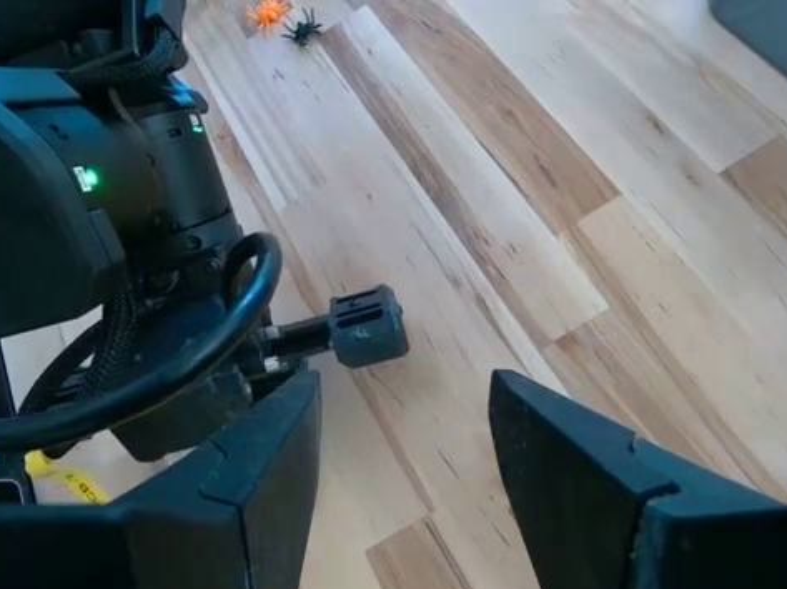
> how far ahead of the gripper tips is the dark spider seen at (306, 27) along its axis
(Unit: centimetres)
35 centimetres
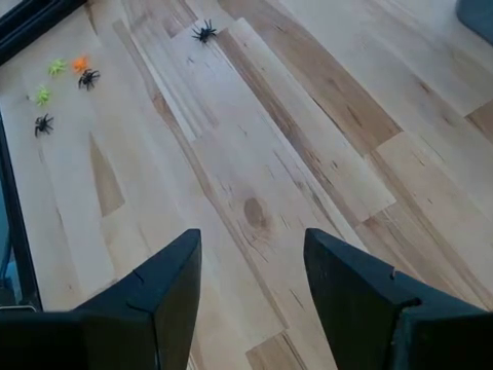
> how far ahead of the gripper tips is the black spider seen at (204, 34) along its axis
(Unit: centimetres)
36 centimetres
